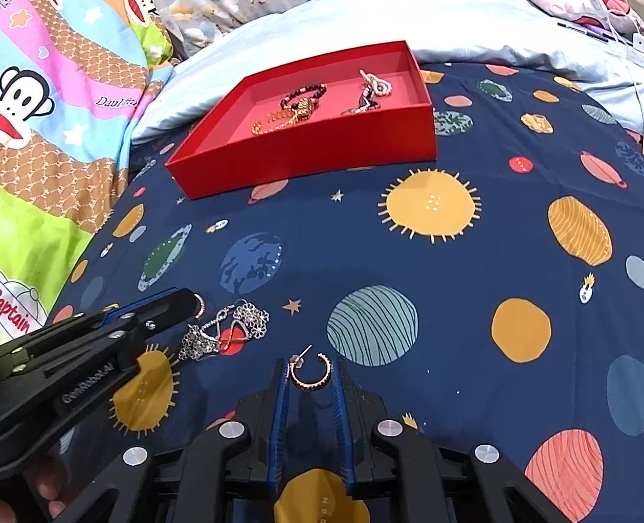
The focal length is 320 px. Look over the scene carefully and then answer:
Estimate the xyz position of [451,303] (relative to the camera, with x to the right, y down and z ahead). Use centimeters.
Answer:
(7.0, 2.2, 16.0)

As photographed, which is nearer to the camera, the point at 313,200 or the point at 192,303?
the point at 192,303

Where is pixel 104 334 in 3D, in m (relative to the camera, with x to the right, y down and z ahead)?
(-0.091, 0.029, 0.107)

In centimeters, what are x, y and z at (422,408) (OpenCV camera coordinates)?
(4.8, 6.7, 13.1)

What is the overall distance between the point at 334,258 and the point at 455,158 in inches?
5.17

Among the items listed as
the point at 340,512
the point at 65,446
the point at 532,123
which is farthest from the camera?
the point at 532,123

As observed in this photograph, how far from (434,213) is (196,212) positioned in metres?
0.22

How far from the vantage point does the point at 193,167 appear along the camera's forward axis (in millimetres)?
271

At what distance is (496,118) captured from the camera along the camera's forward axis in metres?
0.25

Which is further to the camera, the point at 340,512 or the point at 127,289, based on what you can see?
the point at 127,289

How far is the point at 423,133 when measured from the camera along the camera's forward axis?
8.46 inches

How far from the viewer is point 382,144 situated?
0.754 feet

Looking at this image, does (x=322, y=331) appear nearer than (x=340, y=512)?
No

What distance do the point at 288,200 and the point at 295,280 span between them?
0.266 ft

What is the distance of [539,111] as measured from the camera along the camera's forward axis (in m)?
0.25

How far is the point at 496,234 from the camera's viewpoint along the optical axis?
6.94 inches

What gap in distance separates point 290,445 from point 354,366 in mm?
52

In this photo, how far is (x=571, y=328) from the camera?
0.13 metres

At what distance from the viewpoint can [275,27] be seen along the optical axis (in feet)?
2.61

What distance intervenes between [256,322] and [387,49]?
389 mm

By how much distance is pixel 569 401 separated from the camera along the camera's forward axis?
106 mm

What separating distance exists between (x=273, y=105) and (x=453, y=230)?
1.116 feet

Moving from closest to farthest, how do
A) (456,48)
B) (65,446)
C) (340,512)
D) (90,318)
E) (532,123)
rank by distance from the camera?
1. (340,512)
2. (90,318)
3. (65,446)
4. (532,123)
5. (456,48)
